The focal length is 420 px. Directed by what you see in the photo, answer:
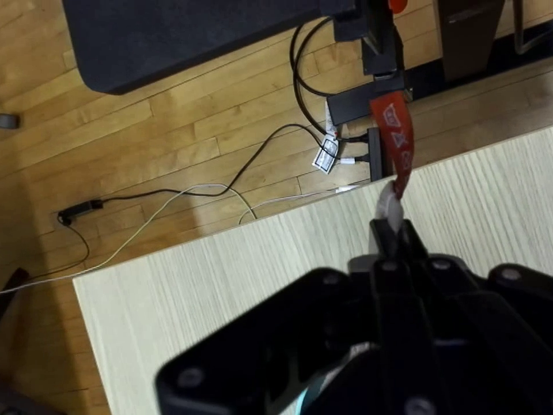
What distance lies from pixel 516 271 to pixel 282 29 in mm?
193

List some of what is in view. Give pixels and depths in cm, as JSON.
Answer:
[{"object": "red tag", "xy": [394, 132], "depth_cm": 17.0}]

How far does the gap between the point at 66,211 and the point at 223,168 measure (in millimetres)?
576

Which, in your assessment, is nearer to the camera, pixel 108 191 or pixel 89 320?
pixel 89 320

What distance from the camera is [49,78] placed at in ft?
4.709

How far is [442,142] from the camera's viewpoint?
0.921 metres

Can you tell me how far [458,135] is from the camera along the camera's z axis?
907 mm

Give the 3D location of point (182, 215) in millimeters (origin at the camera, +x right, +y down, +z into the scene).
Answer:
(-270, 24, 1261)

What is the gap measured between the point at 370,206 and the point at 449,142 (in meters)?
0.685

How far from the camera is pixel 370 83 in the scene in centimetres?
94.3

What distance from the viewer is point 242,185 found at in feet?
3.858

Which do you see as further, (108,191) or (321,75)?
(108,191)

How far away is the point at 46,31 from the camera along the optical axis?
142.5 cm

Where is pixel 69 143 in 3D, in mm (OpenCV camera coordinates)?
(-658, -204, 1420)

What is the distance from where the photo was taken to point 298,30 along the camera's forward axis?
108.2cm

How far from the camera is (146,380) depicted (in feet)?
1.358

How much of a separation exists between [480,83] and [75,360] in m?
1.467

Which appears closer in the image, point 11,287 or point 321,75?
point 321,75
